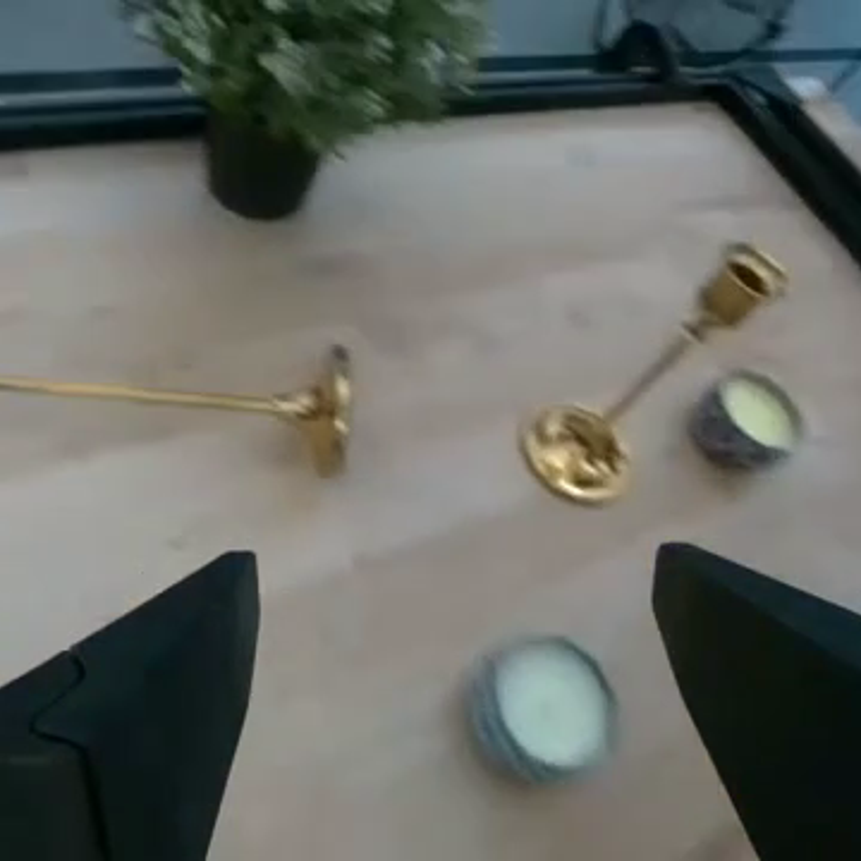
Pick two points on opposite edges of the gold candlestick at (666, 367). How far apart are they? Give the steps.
Real span ≈ 16.5 cm
Opposite edges: (547, 487), (774, 261)
Span in pixels = √((774 − 547)² + (487 − 261)²) = 320 px
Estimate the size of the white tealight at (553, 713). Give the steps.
Real span ≈ 5.2 cm
Opposite edges: (553, 644), (553, 766)
Span in pixels = 766 − 644 = 122 px
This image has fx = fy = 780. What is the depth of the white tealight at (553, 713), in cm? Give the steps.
Depth = focal length × real span / span in pixels = 780 × 5.2 / 122 = 33.2 cm
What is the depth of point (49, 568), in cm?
34.2
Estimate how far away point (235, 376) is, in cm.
42.1
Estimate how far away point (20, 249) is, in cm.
42.3
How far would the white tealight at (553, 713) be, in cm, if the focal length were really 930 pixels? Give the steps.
Depth = focal length × real span / span in pixels = 930 × 5.2 / 122 = 39.6 cm
